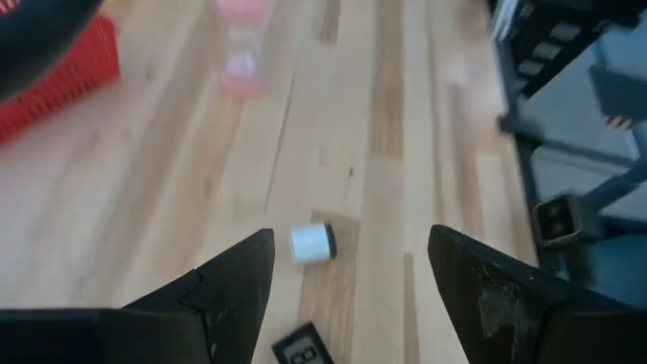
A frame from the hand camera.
### distance from camera to the spot at (28, 191)? No need to be exact.
Approximately 0.26m.

### Tell me if the spot at (295, 222) is nearer to the camera than 0.56m. Reply YES or NO.
YES.

### How far off is the spot at (75, 113) from whoever took this picture? No need to be exact.
Approximately 0.30m.

